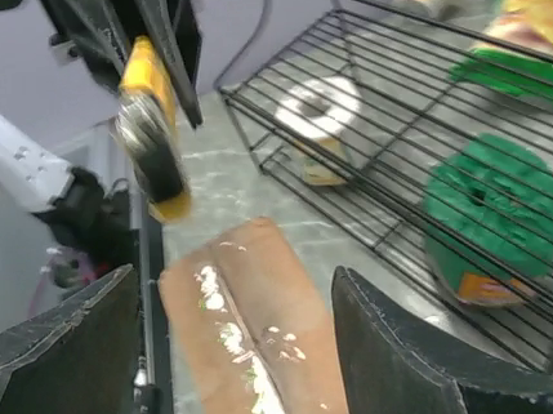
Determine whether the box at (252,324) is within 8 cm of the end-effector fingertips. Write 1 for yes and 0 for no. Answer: 0
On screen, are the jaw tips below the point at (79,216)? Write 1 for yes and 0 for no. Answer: 1
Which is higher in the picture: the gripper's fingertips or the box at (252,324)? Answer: the gripper's fingertips
